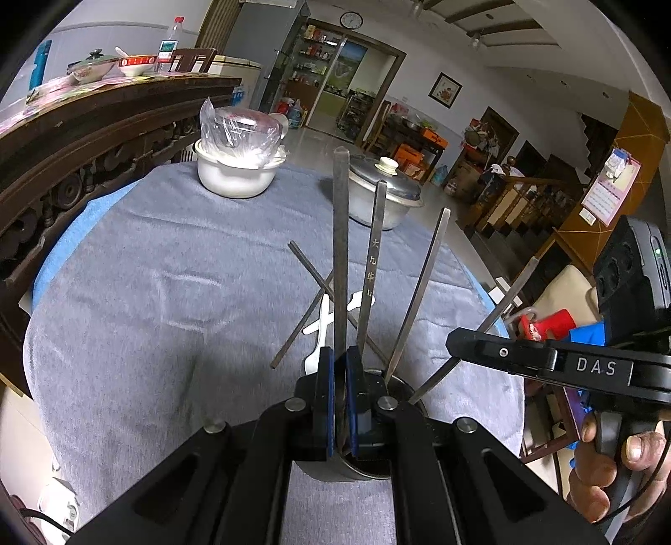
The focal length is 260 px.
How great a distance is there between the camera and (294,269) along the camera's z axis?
1.215 ft

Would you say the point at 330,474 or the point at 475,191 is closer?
the point at 330,474

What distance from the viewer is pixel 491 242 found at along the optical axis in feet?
9.170

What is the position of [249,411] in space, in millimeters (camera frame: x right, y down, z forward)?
(-80, 117, 212)

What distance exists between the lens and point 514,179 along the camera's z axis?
2415 mm

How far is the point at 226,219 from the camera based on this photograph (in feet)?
1.273

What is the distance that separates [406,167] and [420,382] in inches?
169.88

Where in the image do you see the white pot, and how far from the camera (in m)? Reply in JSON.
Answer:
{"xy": [235, 176], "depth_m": 0.392}

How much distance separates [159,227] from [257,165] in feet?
0.619

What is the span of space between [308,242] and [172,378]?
301 millimetres

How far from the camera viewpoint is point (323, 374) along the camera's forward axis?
0.097 meters

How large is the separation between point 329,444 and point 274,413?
2.0 centimetres

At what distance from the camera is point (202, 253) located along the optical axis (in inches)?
12.57

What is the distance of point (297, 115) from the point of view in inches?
135.57

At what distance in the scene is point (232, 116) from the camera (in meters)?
0.334

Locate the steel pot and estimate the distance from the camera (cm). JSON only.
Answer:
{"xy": [396, 211], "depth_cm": 52.3}

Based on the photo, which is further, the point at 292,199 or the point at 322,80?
the point at 322,80

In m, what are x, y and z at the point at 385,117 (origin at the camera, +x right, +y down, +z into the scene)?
(0.855, -2.906, 3.659)

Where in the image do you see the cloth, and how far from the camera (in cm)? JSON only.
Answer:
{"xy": [167, 293], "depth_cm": 25.6}

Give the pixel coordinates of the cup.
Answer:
[369, 470]

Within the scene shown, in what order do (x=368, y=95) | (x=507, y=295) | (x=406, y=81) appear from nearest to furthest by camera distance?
(x=507, y=295) < (x=406, y=81) < (x=368, y=95)
